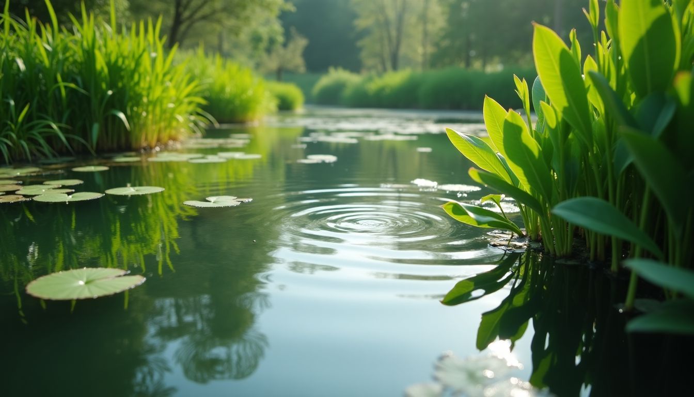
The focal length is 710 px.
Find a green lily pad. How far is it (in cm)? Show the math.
Location: (82, 284)
Opposite edges: (26, 288), (144, 279)
Span in pixels = sqrt((144 - 26)^2 + (288 - 279)^2) = 118 px
Real span ≈ 20.7 cm
Depth = focal length * real span / span in pixels = 710 * 20.7 / 118 = 124.6 cm
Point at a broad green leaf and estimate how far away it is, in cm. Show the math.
Location: (561, 80)
Opposite edges: (536, 24), (590, 146)
Span in pixels = sqrt((590 - 536)^2 + (146 - 24)^2) = 133 px
Real span ≈ 23.2 cm
Depth = focal length * real span / span in pixels = 710 * 23.2 / 133 = 123.8 cm
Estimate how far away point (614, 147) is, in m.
1.28
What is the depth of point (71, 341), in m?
1.07
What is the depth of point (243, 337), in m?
1.09
